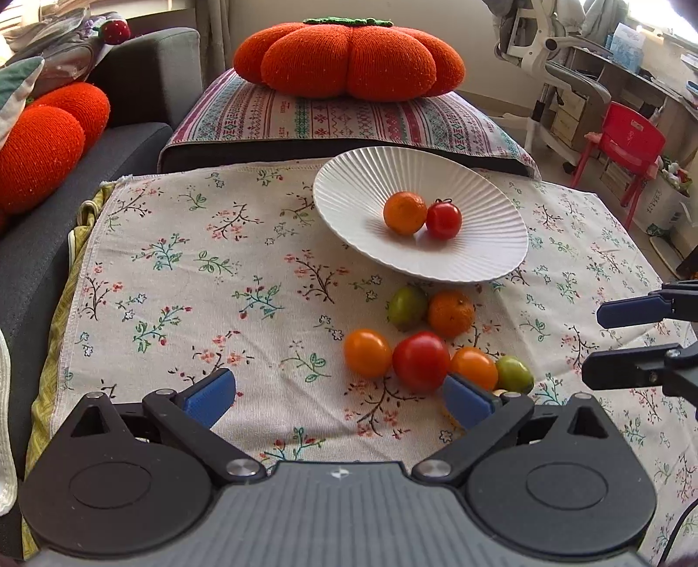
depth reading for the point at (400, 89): 35.0 centimetres.
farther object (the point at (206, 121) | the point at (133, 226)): The point at (206, 121).
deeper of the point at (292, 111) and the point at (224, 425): The point at (292, 111).
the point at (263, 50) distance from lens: 35.9 centimetres.
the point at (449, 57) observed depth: 35.4 centimetres.
